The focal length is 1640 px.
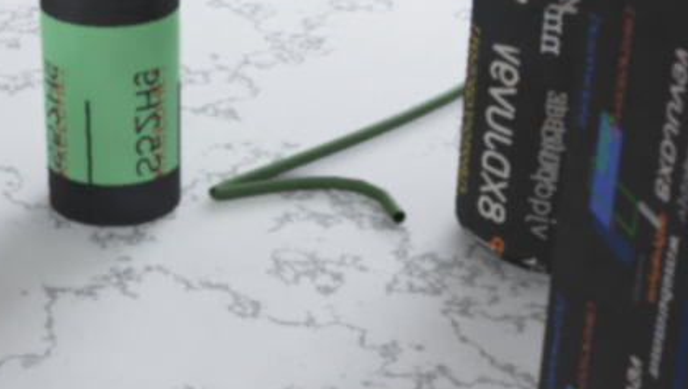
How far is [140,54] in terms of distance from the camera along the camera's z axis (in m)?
0.485

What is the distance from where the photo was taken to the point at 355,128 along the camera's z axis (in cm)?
58.1

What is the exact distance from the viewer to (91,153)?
1.627ft

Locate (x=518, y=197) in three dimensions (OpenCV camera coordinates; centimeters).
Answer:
(5.0, 0.1, 47.9)

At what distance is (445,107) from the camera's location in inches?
23.65

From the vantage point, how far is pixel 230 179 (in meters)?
0.530

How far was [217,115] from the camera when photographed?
0.587 metres

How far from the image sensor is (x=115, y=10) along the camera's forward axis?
47.6 cm

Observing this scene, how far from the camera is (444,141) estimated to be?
0.574 m

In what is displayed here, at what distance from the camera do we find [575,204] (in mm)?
308

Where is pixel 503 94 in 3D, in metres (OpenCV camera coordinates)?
(0.045, -0.028, 0.470)
